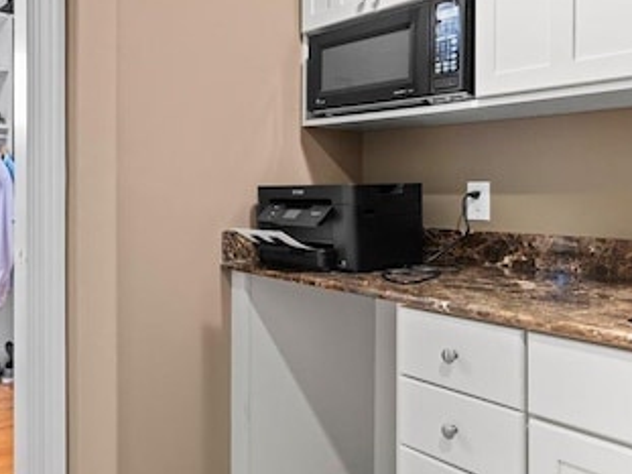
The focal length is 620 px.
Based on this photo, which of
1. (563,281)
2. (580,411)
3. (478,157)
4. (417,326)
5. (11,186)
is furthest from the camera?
(11,186)

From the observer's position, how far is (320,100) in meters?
2.17

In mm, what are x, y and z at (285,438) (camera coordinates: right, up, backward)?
(-111, -693, -2132)

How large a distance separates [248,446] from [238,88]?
47.2 inches

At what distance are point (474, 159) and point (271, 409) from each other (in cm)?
109

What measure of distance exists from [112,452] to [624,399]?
130cm

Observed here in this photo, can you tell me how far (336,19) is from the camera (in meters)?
2.10

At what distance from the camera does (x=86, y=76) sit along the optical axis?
1611 millimetres

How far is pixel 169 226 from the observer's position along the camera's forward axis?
1921 millimetres

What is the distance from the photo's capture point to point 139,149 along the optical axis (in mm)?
1832

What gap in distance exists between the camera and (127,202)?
182 cm

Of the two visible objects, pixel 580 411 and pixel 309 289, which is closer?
pixel 580 411

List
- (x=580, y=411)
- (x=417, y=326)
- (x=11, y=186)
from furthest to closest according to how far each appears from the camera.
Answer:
(x=11, y=186) → (x=417, y=326) → (x=580, y=411)

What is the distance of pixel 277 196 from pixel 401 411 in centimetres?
80

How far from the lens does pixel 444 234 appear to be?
2.20 meters

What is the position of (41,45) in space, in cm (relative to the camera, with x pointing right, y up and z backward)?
(-73, 51, -156)

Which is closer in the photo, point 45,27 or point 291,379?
point 45,27

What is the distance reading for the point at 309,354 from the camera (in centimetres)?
219

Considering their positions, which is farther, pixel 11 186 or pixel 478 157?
pixel 11 186

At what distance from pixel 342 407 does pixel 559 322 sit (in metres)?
1.26

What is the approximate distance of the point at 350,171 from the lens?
247cm

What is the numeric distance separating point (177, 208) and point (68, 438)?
0.75 meters

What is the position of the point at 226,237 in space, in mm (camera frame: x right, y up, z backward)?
(-304, 0, -2041)
